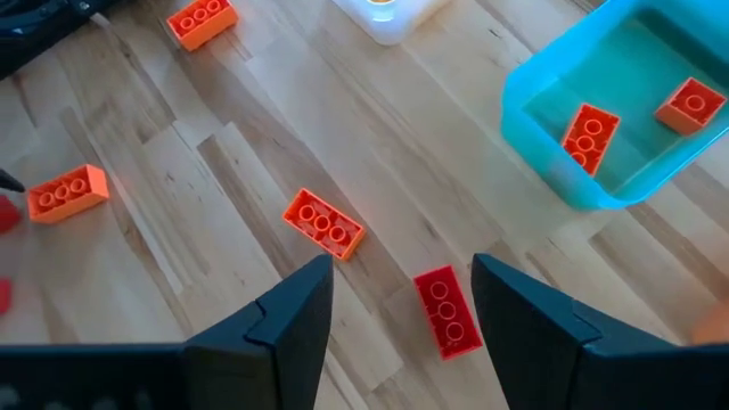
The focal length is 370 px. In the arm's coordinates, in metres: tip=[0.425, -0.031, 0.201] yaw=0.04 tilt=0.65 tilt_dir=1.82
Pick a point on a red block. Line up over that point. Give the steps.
Red block: at (436, 284)
Going straight down, the gripper lands at: (424, 294)
Error right in the image ≈ 0.009 m
Error up in the image ≈ 0.008 m
Image right, in the arm's axes = (cos(yaw), sin(yaw)) = (cos(0.04), sin(0.04)) = (0.999, 0.040)
Image up, in the arm's axes = (-sin(yaw), cos(yaw)) = (-0.040, 0.999)
Move = error right × image right + error up × image up = 0.009 × (0.999, 0.040) + 0.008 × (-0.040, 0.999) = (0.009, 0.008) m
Target = tip + move = (0.425, -0.031) + (0.009, 0.008) = (0.434, -0.023) m
Length of the move = √(0.009² + 0.008²) = 0.012 m
Lined up to begin with (within 0.02 m)? 0.012 < 0.02, so yes
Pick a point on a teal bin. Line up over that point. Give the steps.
Teal bin: at (646, 43)
Going straight down, the gripper lands at: (424, 294)
Error right in the image ≈ 0.209 m
Error up in the image ≈ 0.224 m
Image right, in the arm's axes = (cos(yaw), sin(yaw)) = (cos(0.04), sin(0.04)) = (0.999, 0.040)
Image up, in the arm's axes = (-sin(yaw), cos(yaw)) = (-0.040, 0.999)
Move = error right × image right + error up × image up = 0.209 × (0.999, 0.040) + 0.224 × (-0.040, 0.999) = (0.200, 0.232) m
Target = tip + move = (0.425, -0.031) + (0.200, 0.232) = (0.625, 0.201) m
Length of the move = √(0.200² + 0.232²) = 0.306 m
Lined up to begin with (within 0.02 m)? 0.306 ≥ 0.02, so no
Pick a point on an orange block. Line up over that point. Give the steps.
Orange block: at (70, 194)
Going straight down, the gripper lands at: (424, 294)
Error right in the image ≈ -0.331 m
Error up in the image ≈ 0.091 m
Image right, in the arm's axes = (cos(yaw), sin(yaw)) = (cos(0.04), sin(0.04)) = (0.999, 0.040)
Image up, in the arm's axes = (-sin(yaw), cos(yaw)) = (-0.040, 0.999)
Move = error right × image right + error up × image up = -0.331 × (0.999, 0.040) + 0.091 × (-0.040, 0.999) = (-0.334, 0.078) m
Target = tip + move = (0.425, -0.031) + (-0.334, 0.078) = (0.091, 0.047) m
Length of the move = √((-0.334)² + 0.078²) = 0.343 m
Lined up to begin with (within 0.02 m)? 0.343 ≥ 0.02, so no
